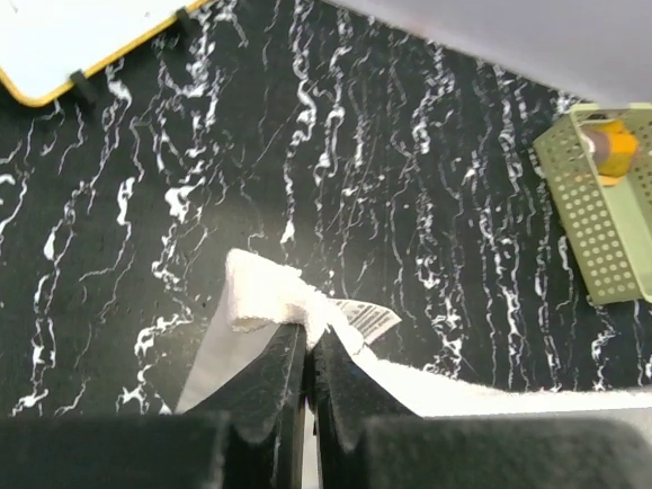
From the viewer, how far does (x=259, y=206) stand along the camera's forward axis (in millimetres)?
551

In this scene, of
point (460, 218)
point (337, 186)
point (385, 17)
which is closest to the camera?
point (337, 186)

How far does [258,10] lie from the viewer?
2.084ft

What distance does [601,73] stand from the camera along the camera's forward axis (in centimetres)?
83.0

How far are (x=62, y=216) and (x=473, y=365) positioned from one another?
0.49m

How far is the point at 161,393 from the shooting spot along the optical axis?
0.45 m

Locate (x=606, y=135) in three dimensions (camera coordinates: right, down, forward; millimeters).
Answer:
(428, -166, 751)

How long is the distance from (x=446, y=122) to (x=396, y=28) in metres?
0.16

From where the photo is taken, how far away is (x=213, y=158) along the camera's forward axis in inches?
21.48

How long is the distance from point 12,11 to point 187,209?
0.23 m

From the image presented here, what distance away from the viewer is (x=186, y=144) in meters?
0.54

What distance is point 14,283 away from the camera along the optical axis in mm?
431

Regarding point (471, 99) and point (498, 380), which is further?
point (471, 99)

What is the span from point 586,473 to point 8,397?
0.48 m

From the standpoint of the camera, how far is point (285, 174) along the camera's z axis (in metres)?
0.58

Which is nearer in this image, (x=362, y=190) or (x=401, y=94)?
(x=362, y=190)

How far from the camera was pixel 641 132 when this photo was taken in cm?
80.6

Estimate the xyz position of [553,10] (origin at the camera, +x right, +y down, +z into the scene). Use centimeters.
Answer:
(33.1, -34.0, 71.9)

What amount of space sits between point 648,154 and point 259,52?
643 millimetres

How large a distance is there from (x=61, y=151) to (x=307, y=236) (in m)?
0.27

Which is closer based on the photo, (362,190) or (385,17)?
(362,190)

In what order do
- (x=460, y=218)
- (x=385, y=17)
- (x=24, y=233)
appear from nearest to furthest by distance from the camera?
(x=24, y=233) < (x=460, y=218) < (x=385, y=17)

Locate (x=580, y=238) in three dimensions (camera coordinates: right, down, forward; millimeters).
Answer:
(371, -9, 715)
